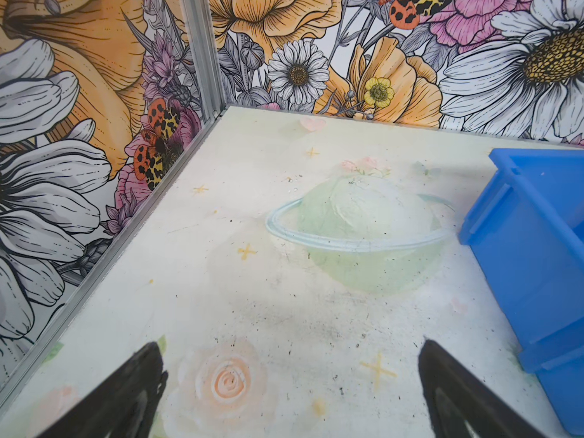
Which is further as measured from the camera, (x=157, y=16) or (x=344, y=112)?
(x=344, y=112)

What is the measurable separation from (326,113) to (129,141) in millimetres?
392

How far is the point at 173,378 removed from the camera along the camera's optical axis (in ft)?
0.809

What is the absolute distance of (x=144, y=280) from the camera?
0.308m

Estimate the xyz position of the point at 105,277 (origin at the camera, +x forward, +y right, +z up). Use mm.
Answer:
(310, -218, -64)

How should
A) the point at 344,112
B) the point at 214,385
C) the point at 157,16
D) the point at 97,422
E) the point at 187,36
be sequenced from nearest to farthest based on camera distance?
the point at 97,422 < the point at 214,385 < the point at 157,16 < the point at 187,36 < the point at 344,112

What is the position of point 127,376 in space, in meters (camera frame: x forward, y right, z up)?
(0.078, -0.048, -0.043)

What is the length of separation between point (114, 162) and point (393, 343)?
16.52 inches

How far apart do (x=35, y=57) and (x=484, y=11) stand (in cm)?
60.5

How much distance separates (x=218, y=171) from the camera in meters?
0.431

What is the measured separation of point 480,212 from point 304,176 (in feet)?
0.785

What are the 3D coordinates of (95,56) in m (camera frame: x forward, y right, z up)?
(0.318, -0.243, 0.189)

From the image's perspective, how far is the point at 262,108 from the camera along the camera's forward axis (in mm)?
612

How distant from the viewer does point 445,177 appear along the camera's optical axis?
1.385 feet

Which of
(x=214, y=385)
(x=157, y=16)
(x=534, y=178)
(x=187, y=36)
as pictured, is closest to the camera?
(x=214, y=385)

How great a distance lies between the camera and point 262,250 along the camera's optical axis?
1.096ft

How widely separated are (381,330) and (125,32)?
0.482m

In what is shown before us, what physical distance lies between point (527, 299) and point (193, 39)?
62.7cm

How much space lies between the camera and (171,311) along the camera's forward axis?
11.25 inches

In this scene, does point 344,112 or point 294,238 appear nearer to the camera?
point 294,238

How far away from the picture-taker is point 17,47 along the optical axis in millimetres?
241

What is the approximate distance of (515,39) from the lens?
0.419 m

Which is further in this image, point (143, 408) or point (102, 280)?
point (102, 280)
